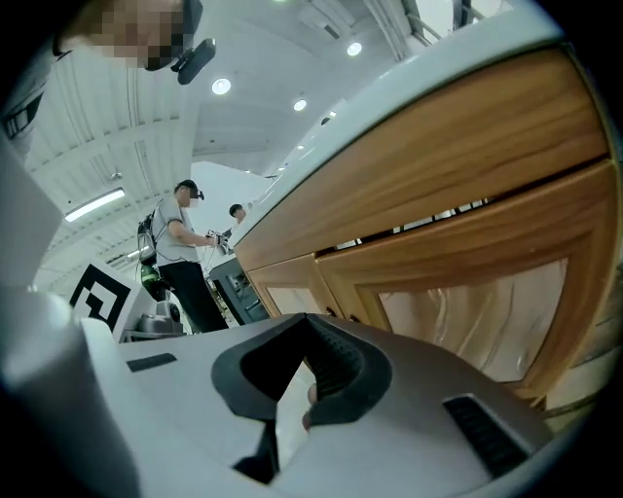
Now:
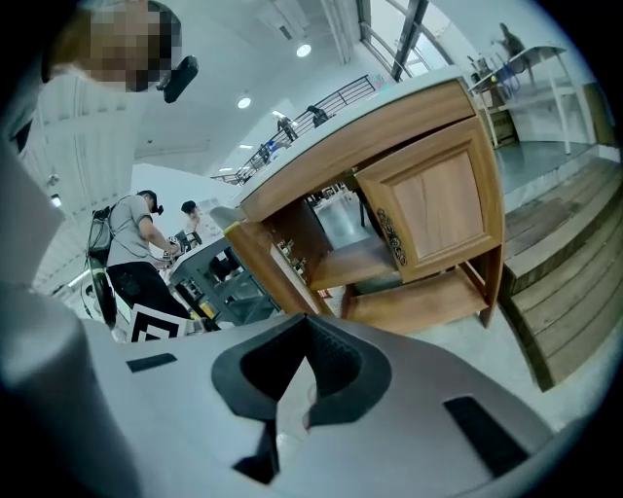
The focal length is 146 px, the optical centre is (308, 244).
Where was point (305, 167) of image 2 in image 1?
[266, 238]
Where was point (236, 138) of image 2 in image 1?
[294, 139]
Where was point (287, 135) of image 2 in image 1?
hidden
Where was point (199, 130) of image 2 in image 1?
[257, 131]
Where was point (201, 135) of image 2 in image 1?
[260, 136]
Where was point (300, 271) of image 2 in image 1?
hidden
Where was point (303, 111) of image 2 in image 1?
hidden
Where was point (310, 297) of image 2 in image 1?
hidden
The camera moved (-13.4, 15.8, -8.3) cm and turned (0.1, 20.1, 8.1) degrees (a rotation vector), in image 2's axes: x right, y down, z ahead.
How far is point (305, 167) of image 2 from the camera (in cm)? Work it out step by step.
In image 1: (266, 238)
Lens distortion: small
Corrected for the turn = (266, 238) rotated by (-0.1, -20.1, -8.1) degrees = (201, 248)
Disparity in x = 201 − 305 = -104 px
Pixels from centre = 201 − 308 = -107 px
Depth = (focal length × move right − pixels from centre × move ahead) ÷ disparity = (146 × (-13.4) − (-107) × (-8.3)) ÷ (-104) = (-1956.4 − 888.1) ÷ (-104) = -2844.5 ÷ (-104) = 27.4 cm
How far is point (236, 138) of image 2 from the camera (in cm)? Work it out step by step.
In image 1: (294, 139)
Lens distortion: too large to triangulate
Estimated depth ≈ 547.5 cm
